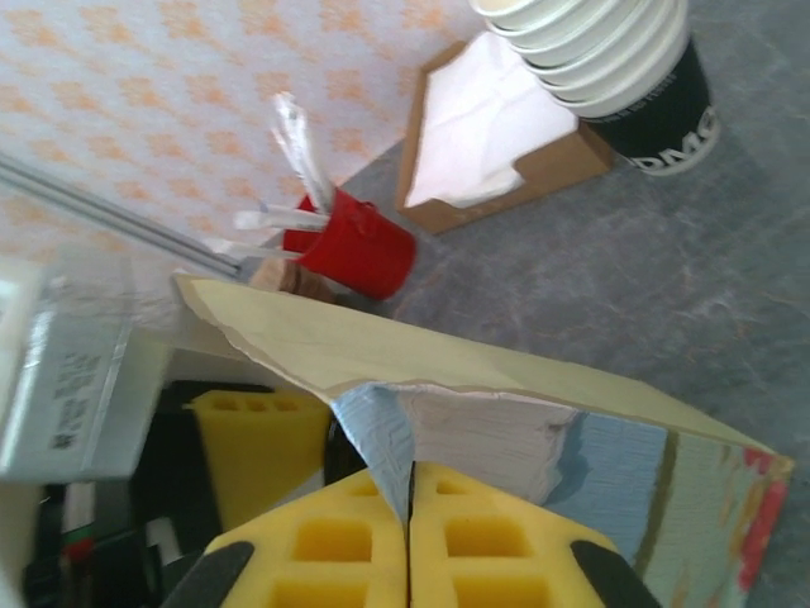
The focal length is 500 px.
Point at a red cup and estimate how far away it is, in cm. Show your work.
Position in the image: (363, 252)
Edges: (334, 280), (369, 202)
Apparent size = √((369 - 334)² + (280 - 202)²) = 85 px
Physical size ≈ 9.0 cm
Distance = focal length × physical size / apparent size = 500 × 9.0 / 85 = 52.9 cm
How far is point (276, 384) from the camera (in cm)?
20.7
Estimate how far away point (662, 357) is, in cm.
32.1
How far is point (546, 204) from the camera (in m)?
0.443
